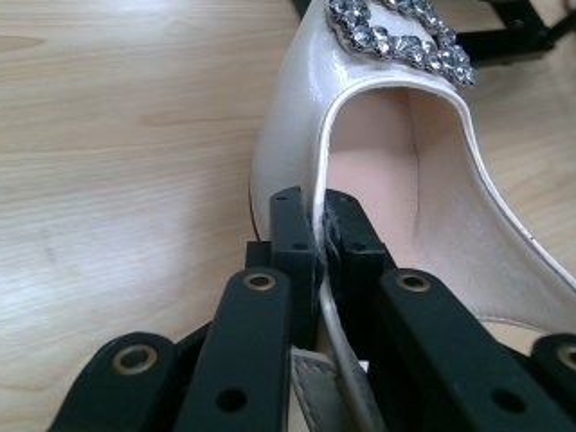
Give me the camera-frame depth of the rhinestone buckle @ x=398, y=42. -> 0.138 m
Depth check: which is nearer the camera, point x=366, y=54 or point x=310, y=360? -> point x=310, y=360
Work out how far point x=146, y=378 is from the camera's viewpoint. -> 0.055 m
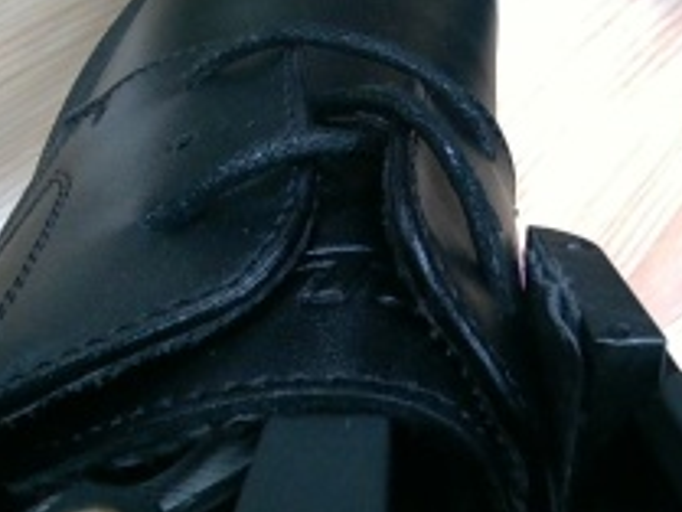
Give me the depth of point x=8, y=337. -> 0.077 m
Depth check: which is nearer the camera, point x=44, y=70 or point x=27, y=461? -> point x=27, y=461
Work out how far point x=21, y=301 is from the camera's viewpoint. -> 0.081 m
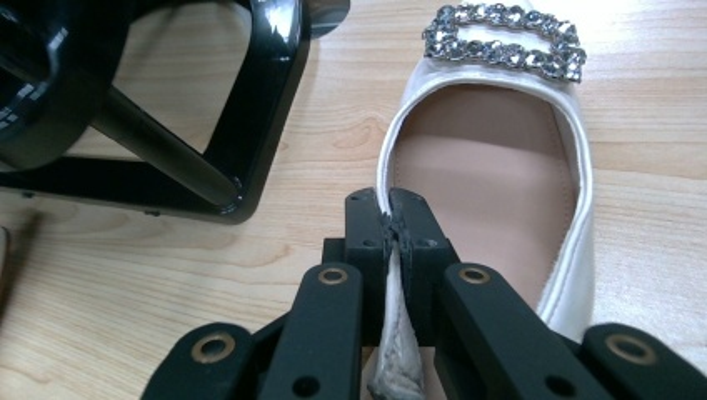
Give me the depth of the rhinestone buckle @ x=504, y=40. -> 0.126 m
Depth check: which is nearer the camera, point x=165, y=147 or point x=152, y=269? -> point x=165, y=147
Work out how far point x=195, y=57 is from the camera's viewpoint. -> 0.270 m
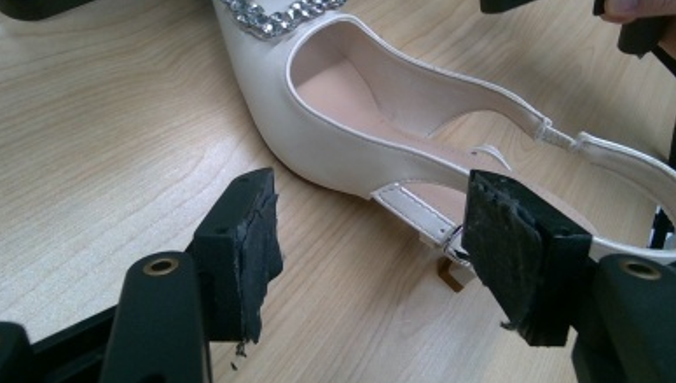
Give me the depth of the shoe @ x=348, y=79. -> 0.217 m
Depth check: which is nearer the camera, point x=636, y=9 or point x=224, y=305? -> point x=224, y=305
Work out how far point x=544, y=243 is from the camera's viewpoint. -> 0.073 m
